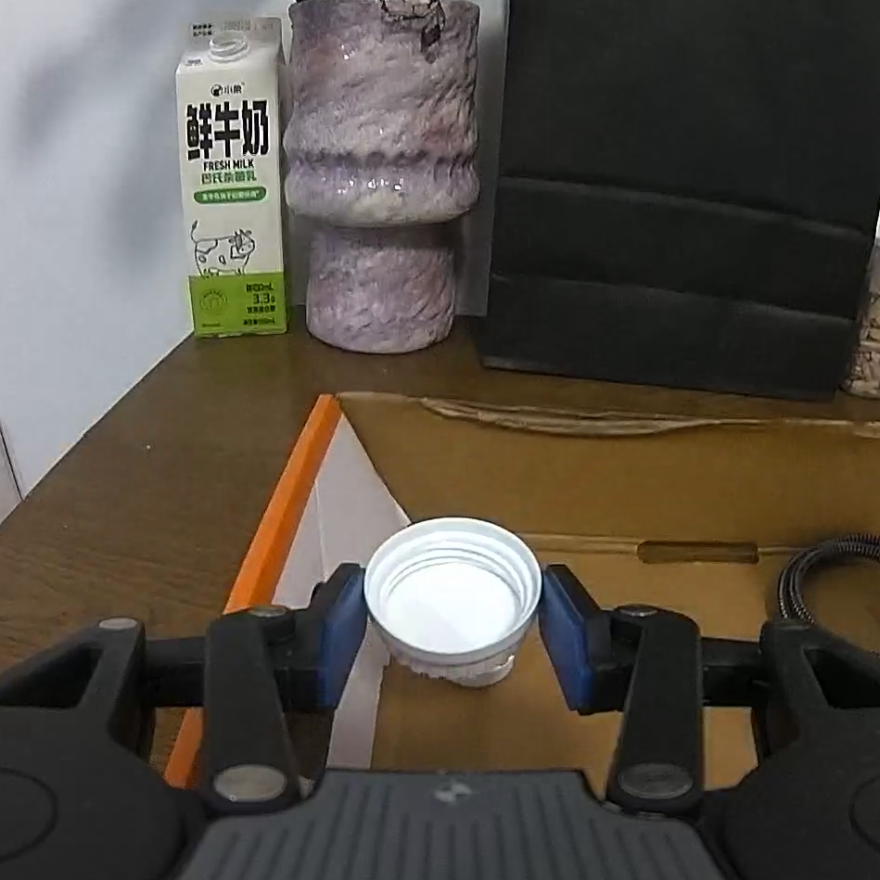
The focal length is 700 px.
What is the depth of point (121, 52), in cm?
49.9
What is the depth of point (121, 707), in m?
0.074
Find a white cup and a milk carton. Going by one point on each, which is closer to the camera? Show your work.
White cup: pixel (452, 591), depth: about 14.6 cm
Milk carton: pixel (231, 63), depth: about 41.4 cm
Comparison: 14.6 < 41.4
Closer to the camera: white cup
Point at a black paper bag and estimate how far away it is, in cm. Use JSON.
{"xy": [705, 63], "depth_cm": 36.7}
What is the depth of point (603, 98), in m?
0.388
